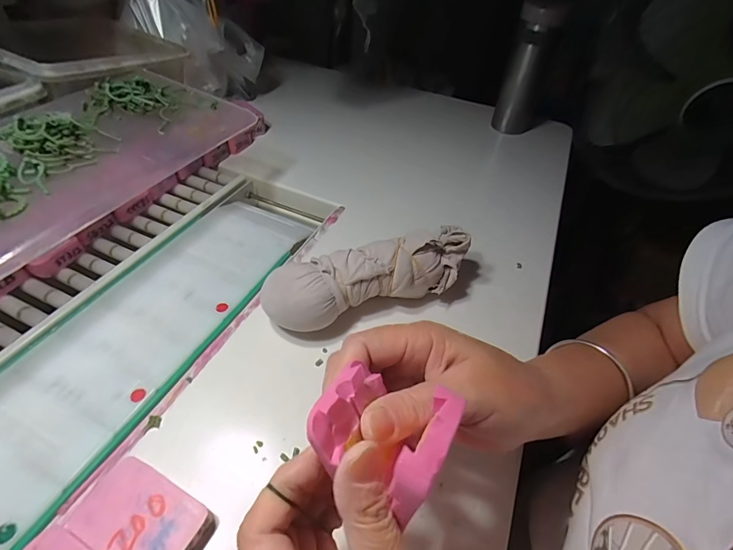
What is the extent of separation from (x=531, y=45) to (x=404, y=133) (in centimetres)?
34.9

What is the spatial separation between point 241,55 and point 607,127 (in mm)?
731

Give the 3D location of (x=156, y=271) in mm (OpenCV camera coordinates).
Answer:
(-202, -3, 363)

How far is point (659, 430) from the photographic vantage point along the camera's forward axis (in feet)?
0.664

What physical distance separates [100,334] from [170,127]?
0.207 meters

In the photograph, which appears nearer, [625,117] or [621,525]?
[621,525]

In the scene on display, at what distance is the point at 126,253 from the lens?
397 mm

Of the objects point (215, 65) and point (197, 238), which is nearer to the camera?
point (197, 238)

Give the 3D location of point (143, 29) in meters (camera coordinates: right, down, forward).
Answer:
(-0.309, -0.339, 0.521)

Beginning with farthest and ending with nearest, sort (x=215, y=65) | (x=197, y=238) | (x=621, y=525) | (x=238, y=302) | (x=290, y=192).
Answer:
(x=215, y=65) → (x=290, y=192) → (x=197, y=238) → (x=238, y=302) → (x=621, y=525)

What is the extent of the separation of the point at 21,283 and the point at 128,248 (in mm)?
92

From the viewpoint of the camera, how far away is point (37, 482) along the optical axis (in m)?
0.239

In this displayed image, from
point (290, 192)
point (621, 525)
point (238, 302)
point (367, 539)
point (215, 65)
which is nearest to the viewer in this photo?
point (367, 539)

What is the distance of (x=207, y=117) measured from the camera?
0.399 m

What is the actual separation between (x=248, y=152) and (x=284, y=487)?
506 millimetres

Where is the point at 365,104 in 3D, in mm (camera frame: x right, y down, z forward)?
(-2, -380, 837)

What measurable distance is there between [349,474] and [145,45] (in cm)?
63.4

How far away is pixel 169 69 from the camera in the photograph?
517 millimetres

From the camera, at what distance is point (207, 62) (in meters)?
0.583

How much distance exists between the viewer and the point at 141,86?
383mm

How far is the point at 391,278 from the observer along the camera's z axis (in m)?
0.337

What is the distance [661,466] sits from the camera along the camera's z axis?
0.193m

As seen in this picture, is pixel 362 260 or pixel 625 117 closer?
pixel 362 260
